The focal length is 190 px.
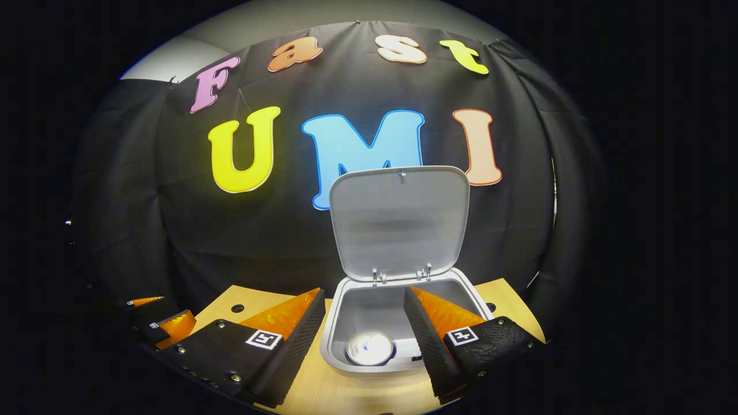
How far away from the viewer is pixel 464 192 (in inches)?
8.61

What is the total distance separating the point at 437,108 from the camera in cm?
44.8

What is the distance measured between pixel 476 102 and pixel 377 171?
0.58 meters

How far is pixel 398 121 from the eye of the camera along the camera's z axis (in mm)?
452

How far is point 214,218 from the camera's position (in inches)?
19.45

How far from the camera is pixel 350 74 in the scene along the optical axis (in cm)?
41.3

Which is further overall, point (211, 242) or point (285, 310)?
point (211, 242)

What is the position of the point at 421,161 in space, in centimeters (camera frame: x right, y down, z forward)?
(15.1, -16.0, 48.2)

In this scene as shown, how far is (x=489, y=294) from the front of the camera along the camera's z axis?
46.6 cm

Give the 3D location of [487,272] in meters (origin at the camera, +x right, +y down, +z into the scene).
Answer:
(0.483, 0.275, 0.585)

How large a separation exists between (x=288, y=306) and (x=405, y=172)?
0.630 feet

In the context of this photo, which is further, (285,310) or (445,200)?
(445,200)

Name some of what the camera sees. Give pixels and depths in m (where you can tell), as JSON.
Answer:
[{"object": "bin", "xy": [369, 314], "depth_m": 0.281}, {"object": "pop can", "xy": [369, 349]}]

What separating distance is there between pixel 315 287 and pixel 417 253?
0.46 meters

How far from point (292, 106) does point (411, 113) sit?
0.35 meters

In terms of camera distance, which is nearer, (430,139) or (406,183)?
(406,183)

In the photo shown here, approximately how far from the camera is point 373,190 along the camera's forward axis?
215mm

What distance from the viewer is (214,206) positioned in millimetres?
483
